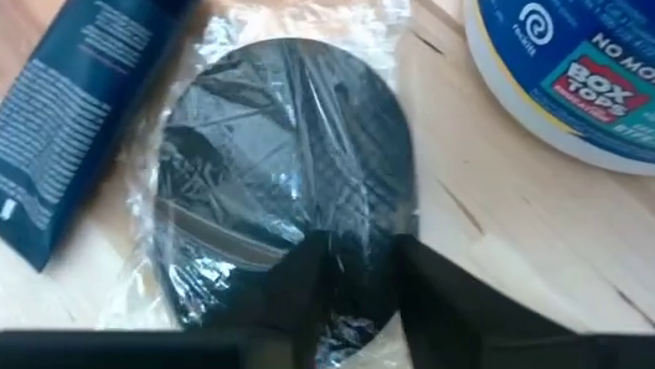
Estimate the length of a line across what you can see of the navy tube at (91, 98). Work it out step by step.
Real span ≈ 2.7 cm
Endpoints: (29, 59), (127, 121)
Apparent span = √((127 - 29)² + (121 - 59)²) = 116 px
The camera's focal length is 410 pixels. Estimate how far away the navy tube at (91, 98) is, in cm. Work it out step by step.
Depth = focal length · real span / apparent span = 410 · 2.7 / 116 = 9.5 cm
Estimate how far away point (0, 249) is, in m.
0.105
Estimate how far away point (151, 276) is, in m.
0.098
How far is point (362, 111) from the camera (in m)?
0.097
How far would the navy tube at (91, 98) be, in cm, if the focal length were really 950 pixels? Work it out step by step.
Depth = focal length · real span / apparent span = 950 · 2.7 / 116 = 22.1 cm
